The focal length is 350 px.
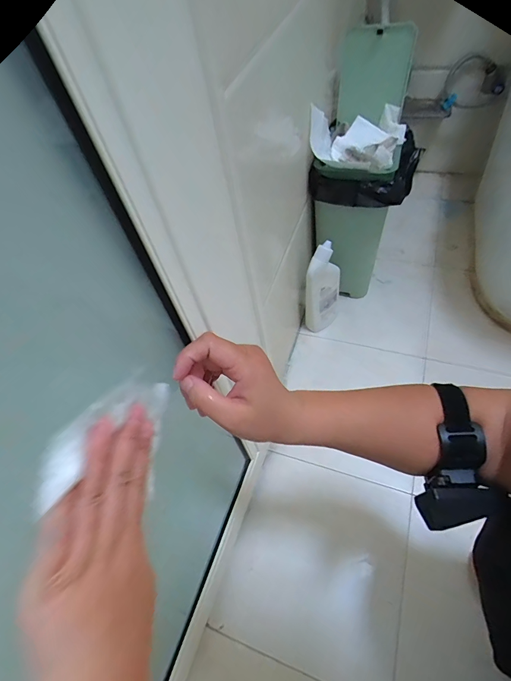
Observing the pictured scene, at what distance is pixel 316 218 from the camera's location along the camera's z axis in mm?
731

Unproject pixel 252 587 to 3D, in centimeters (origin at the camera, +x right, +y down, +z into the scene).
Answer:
(-0.5, 41.1, 58.7)

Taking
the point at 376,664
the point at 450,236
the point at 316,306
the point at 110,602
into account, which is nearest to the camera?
the point at 110,602

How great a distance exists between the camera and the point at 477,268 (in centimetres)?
96.1

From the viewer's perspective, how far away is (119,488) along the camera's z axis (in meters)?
0.228

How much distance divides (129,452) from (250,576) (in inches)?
19.26

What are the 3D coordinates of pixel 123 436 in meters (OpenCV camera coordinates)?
(-0.086, 0.062, 0.230)

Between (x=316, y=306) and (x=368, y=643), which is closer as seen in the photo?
(x=368, y=643)

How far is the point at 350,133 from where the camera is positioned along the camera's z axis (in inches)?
27.34

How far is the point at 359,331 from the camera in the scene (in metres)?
0.850

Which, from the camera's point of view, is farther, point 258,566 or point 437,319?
point 437,319

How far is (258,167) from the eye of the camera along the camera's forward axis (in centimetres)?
71.3

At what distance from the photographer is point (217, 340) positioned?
0.880ft

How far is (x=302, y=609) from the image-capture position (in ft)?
1.856

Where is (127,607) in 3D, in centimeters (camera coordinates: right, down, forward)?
(-7.4, 15.5, 20.4)

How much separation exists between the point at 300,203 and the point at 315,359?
14.45 inches

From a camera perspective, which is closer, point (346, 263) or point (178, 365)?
point (178, 365)

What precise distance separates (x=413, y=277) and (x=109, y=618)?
96.1 cm

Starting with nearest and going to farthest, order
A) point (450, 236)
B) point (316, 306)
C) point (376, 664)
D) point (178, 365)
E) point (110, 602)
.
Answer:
point (110, 602)
point (178, 365)
point (376, 664)
point (316, 306)
point (450, 236)

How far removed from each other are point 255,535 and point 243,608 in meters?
0.107

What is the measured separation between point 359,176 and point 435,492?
0.546 metres

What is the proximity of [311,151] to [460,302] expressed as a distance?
54.3 cm

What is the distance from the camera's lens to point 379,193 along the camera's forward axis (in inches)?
25.12
